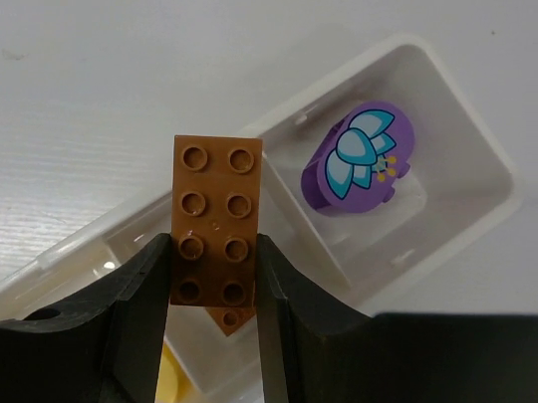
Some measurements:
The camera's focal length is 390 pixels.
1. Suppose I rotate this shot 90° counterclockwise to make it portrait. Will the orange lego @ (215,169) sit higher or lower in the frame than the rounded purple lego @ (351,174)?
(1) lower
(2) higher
1
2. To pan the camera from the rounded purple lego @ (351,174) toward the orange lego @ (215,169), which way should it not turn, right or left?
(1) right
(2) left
1
